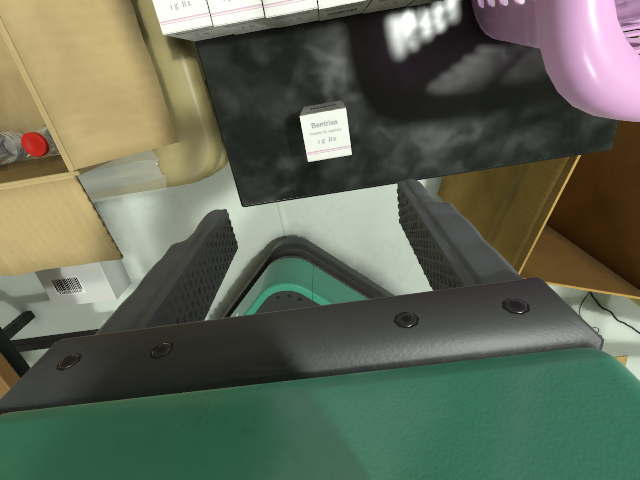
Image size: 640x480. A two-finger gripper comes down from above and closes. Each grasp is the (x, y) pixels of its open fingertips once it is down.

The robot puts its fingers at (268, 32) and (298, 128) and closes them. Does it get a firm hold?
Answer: No

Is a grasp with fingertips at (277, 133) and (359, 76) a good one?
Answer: Yes

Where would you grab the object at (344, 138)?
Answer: [[292, 135], [359, 123]]

